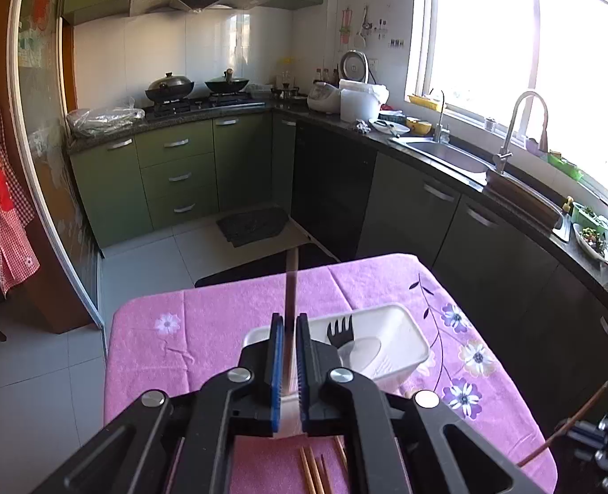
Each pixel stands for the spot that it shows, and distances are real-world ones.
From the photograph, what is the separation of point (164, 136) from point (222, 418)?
1.614 meters

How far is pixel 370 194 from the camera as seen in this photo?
1.156 metres

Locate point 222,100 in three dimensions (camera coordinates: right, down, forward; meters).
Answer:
(-0.531, -0.994, 1.599)

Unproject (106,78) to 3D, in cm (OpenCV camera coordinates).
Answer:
(-130.9, -116.9, 122.5)

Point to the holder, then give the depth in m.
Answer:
[398, 342], 0.215 m

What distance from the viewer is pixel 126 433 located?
5.0 cm

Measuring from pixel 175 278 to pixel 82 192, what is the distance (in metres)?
0.777

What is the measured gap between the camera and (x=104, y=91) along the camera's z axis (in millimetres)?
1266

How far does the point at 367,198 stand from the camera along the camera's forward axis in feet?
3.887

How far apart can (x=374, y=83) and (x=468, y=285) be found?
136.0 centimetres

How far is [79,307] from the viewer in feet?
3.119

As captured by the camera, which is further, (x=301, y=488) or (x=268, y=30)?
(x=268, y=30)

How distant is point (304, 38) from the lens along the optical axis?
1732 mm

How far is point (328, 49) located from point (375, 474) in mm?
2167

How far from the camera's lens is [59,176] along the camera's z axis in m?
0.903

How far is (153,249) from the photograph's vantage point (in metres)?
1.594

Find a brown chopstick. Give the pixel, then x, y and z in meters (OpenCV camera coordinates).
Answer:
[291,293], at (-0.006, 0.022, 0.130)

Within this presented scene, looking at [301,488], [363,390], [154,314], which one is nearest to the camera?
[363,390]

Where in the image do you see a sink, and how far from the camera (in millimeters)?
[447,150], 1130 millimeters

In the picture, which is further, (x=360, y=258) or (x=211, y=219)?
(x=211, y=219)
